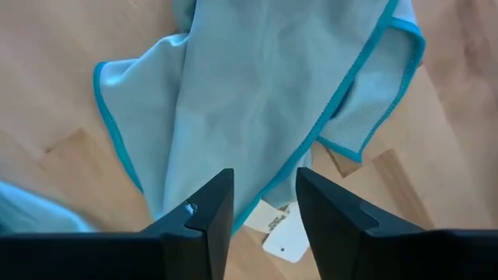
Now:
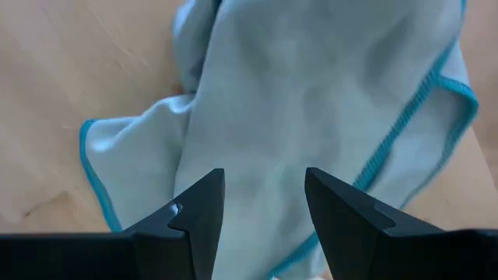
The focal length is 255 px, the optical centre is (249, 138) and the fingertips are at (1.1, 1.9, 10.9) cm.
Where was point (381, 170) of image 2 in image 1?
[347, 97]
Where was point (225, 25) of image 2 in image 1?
out of view
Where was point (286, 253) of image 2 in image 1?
[271, 175]
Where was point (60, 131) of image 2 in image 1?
[74, 75]
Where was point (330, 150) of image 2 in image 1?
[302, 82]
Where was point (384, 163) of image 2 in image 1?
[349, 91]
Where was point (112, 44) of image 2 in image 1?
out of view
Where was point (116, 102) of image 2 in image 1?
[122, 46]
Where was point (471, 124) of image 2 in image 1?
[422, 60]
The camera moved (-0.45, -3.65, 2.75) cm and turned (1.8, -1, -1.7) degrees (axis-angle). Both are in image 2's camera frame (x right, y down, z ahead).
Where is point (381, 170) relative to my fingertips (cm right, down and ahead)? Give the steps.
Same point in image 1: (347, 97)
Lens distortion: small
With the camera's turn undone = (347, 97) rotated by (-1.8, 1, 1.7) degrees = (353, 108)
Disparity in y = 108 - 170 = -62 px
Pixels from centre = 108 - 138 = -30 px
Depth = (focal length × move down - pixels from centre × move ahead) / disparity = (255 × (-3.65) - (-30) × 2.75) / (-62) = (-930.75 - (-82.5)) / (-62) = -848.25 / (-62) = 13.7 cm
Right of the camera = (x - centre x) × depth / focal length = (381 - 249) × 13.7 / 255 = 7.1 cm
Down from the camera = (y - centre y) × depth / focal length = (170 - 138) × 13.7 / 255 = 1.7 cm
From the fingertips = (right, down, depth) - fingertips = (7.1, 1.7, 13.7) - (1.1, 1.9, 10.9) = (6.0, -0.2, 2.8) cm
Between the fingers? no
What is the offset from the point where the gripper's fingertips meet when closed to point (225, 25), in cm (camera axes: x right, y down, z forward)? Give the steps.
Same point in image 1: out of view, so can't triangulate
Depth by eye ≈ 11.1 cm
Right of the camera = (x - centre x) × depth / focal length = (225 - 249) × 11.1 / 255 = -1.0 cm
Down from the camera = (y - centre y) × depth / focal length = (25 - 138) × 11.1 / 255 = -4.9 cm
From the fingertips = (right, down, depth) - fingertips = (-1.0, -4.9, 11.1) - (1.1, 1.9, 10.9) = (-2.1, -6.8, 0.2) cm
Between the fingers? no
